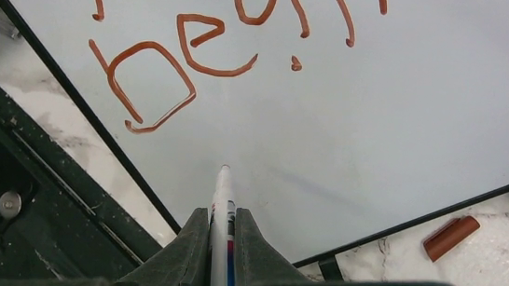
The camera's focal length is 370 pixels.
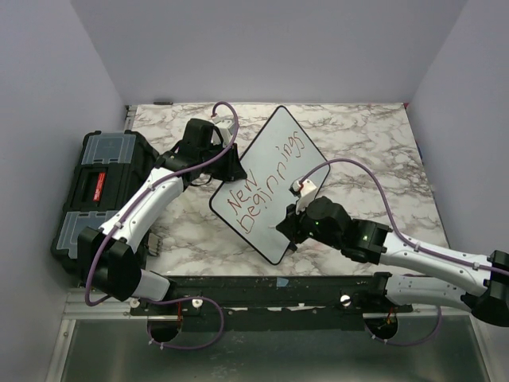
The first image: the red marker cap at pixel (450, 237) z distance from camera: 26 cm
